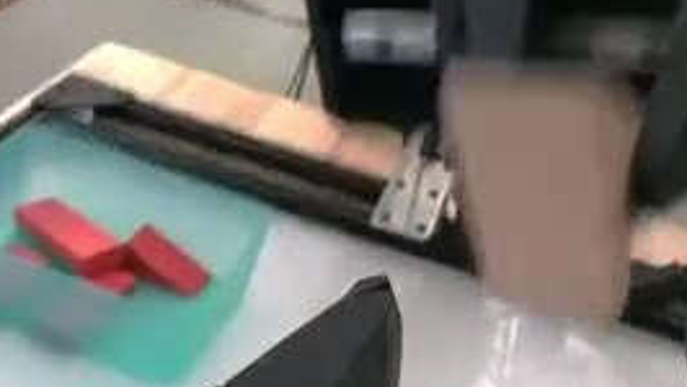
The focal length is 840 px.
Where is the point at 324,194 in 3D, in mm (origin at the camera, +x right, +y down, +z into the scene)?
(-13, 1, 697)

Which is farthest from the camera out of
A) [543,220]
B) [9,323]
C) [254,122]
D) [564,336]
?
[254,122]

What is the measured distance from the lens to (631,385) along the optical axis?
0.596 m

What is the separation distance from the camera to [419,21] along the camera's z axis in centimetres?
23.9

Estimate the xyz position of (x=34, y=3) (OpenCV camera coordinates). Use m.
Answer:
(-0.899, -0.566, 2.624)

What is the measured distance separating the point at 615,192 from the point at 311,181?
22.81 inches

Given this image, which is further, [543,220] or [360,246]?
[360,246]

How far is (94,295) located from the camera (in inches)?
19.93

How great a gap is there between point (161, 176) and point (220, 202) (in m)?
0.047

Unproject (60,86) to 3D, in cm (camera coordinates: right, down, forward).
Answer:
(-23.6, -9.2, 75.3)

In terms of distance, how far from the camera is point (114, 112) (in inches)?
29.01

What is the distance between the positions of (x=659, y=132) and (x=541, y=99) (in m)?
0.025

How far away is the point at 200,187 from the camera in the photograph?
0.591 meters

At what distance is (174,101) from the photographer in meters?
0.783

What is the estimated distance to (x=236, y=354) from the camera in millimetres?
559

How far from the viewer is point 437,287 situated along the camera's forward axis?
0.645 meters

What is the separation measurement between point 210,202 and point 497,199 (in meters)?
0.456

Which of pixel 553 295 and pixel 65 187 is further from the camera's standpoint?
pixel 65 187

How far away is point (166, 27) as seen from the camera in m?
2.668

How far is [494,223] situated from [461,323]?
474 mm

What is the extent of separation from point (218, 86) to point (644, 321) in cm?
44.8

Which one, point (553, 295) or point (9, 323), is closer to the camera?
point (553, 295)

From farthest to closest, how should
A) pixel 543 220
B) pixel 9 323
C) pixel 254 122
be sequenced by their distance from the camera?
pixel 254 122 > pixel 9 323 > pixel 543 220
